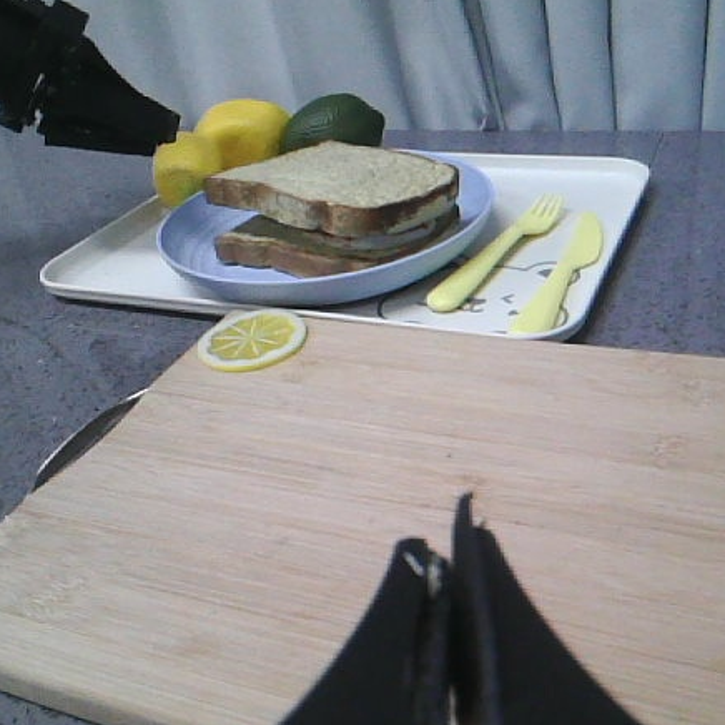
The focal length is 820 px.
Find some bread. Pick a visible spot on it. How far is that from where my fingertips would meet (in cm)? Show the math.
Where the fingertips would meet: at (453, 598), depth ≈ 11.7 cm
Bread: at (335, 188), depth ≈ 49.7 cm
Forward = object depth - fingertip depth = 49.7 - 11.7 = 38.0 cm
Right of the fingertips ≈ -6.2 cm
Down from the fingertips ≈ -14.4 cm
Total distance = √(forward² + right² + down²) = √(38.0² + (-6.2)² + (-14.4)²) = 41.1 cm
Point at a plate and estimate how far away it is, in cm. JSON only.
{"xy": [188, 235], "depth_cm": 56.4}
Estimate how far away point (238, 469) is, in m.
0.358
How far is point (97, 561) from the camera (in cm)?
32.0
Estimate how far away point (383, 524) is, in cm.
32.0
